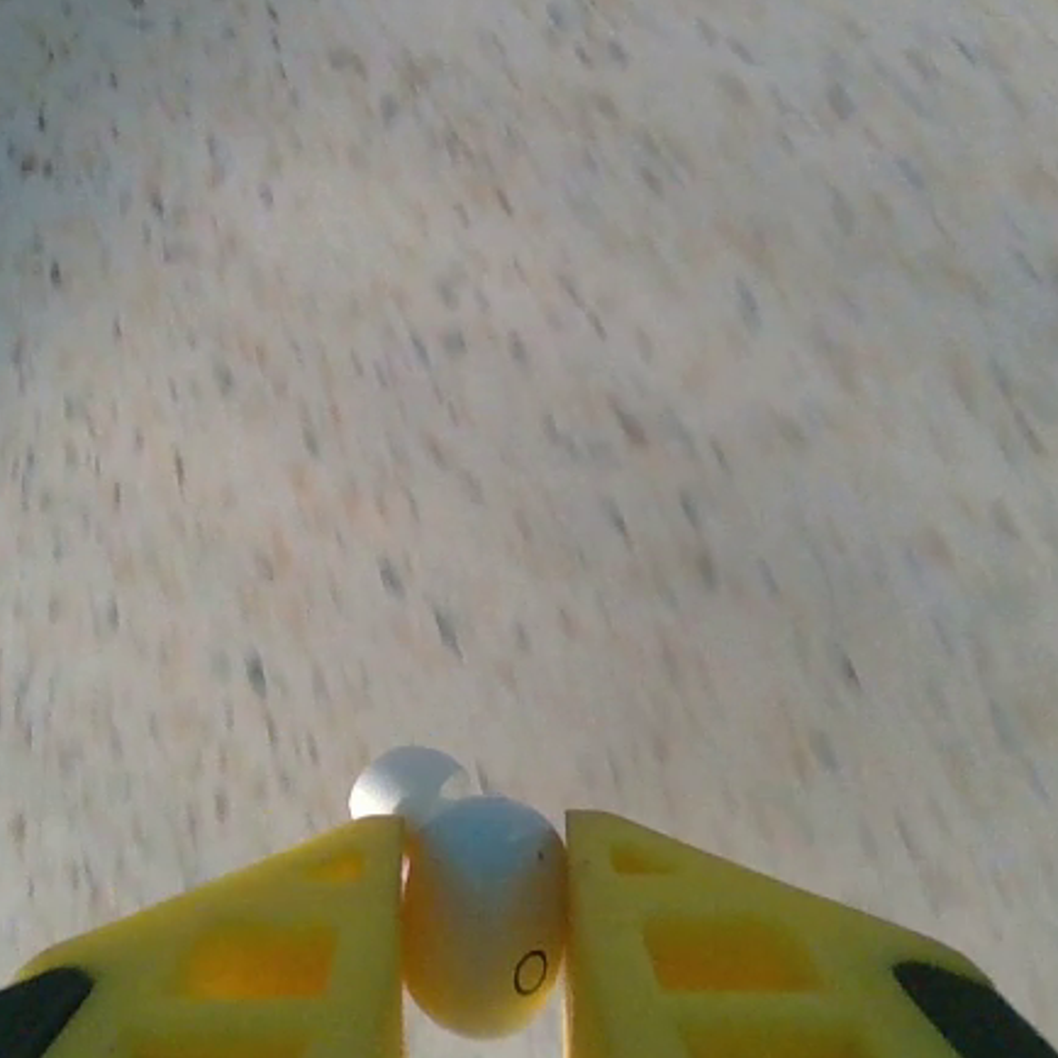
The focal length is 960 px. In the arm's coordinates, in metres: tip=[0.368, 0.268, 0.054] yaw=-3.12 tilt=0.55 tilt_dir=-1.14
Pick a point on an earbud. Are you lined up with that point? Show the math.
Earbud: at (481, 905)
Where the gripper would land: (485, 866)
Error right in the image ≈ 0.002 m
Error up in the image ≈ 0.000 m
Image right, in the arm's axes = (cos(yaw), sin(yaw)) = (cos(-3.12), sin(-3.12)) = (-1.000, -0.022)
Image up, in the arm's axes = (-sin(yaw), cos(yaw)) = (0.022, -1.000)
Move = error right × image right + error up × image up = 0.002 × (-1.000, -0.022) + 0.000 × (0.022, -1.000) = (-0.002, 0.000) m
Goal = tip + move = (0.368, 0.268) + (-0.002, 0.000) = (0.366, 0.268) m
Distance to move = √((-0.002)² + 0.000²) = 0.002 m
Lined up (within 0.02 m)? 0.002 < 0.02, so yes
